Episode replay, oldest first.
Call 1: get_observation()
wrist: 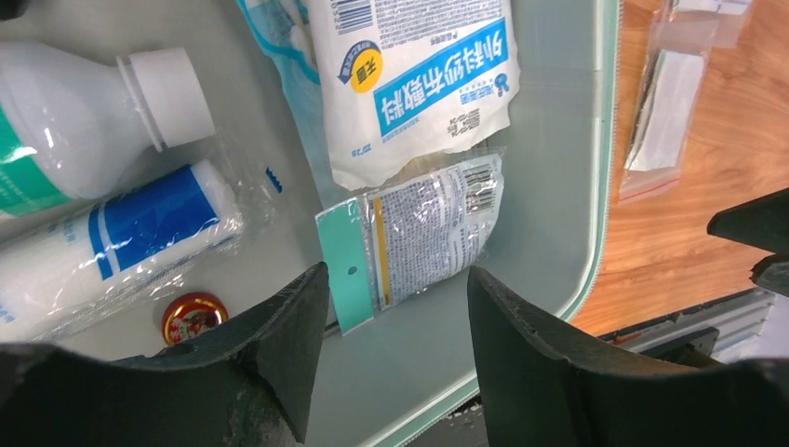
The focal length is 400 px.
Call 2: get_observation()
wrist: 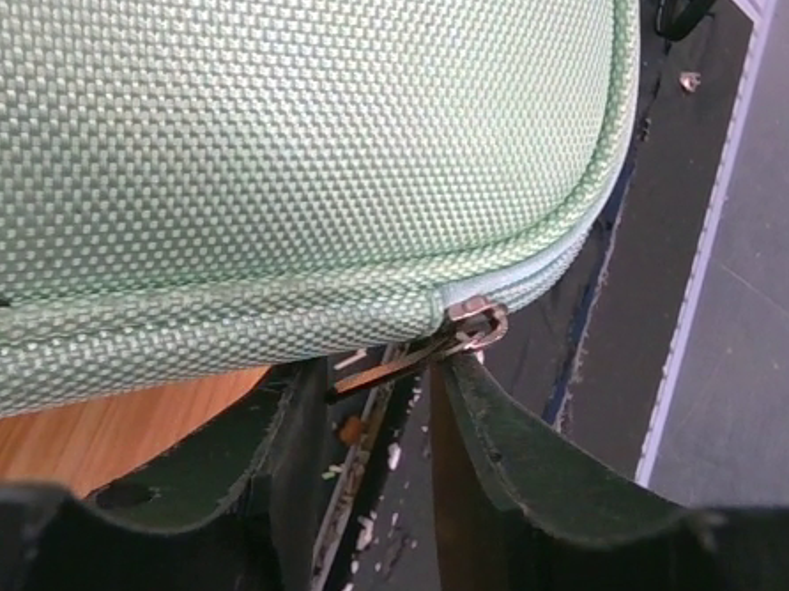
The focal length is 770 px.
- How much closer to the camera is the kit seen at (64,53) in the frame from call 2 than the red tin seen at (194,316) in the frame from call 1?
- 8.0 centimetres
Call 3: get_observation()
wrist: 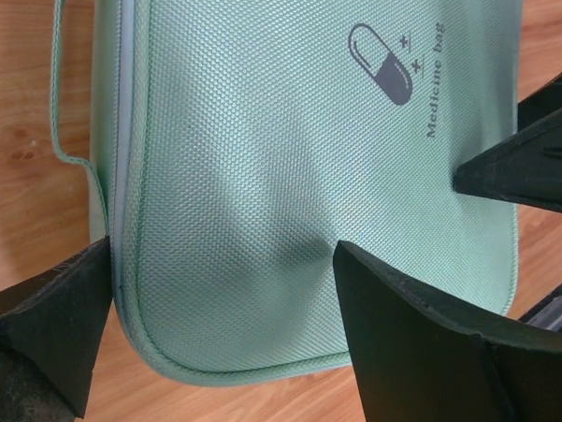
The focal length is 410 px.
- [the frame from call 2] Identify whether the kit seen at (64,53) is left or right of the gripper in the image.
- left
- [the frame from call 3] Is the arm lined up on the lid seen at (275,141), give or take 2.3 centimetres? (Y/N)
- N
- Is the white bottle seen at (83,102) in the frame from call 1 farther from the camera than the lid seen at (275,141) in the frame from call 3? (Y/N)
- N
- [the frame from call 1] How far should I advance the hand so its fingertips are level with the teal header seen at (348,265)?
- approx. 2.3 centimetres
